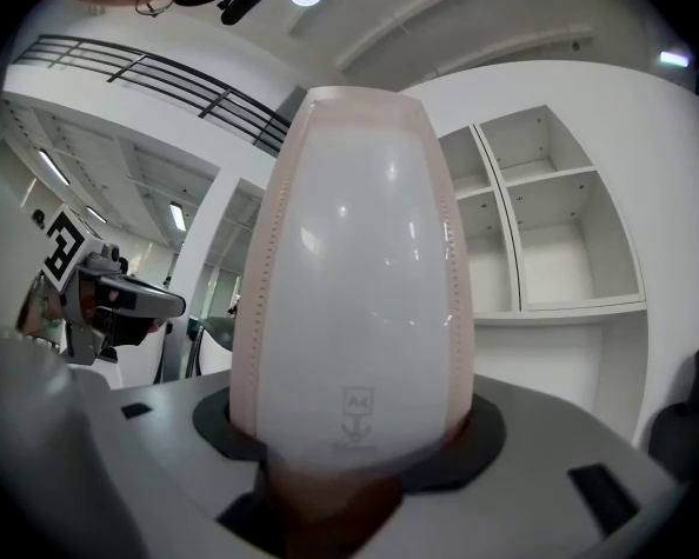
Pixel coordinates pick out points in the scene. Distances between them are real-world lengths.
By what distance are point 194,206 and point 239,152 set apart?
1205 mm

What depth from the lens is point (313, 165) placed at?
0.077 meters

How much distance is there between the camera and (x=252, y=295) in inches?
2.50

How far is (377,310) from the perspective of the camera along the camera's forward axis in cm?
6.1

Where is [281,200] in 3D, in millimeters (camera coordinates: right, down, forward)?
(-30, -35, 72)

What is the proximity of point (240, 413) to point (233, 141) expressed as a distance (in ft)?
6.754

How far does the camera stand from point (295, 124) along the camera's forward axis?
8.1cm

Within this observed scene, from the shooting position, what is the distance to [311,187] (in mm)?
74

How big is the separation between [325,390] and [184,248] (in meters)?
1.612

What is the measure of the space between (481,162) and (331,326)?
2.706ft

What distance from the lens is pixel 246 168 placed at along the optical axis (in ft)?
4.479

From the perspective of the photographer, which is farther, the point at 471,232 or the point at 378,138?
the point at 471,232

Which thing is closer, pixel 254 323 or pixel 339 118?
pixel 254 323

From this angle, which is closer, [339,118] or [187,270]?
[339,118]

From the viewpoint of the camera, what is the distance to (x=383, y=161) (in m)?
0.077

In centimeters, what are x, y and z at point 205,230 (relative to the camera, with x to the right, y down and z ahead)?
(-115.4, -39.5, 116.6)

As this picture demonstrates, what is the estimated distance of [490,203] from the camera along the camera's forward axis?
1.242 feet

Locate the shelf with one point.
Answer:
(545, 213)

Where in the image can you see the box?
(357, 295)
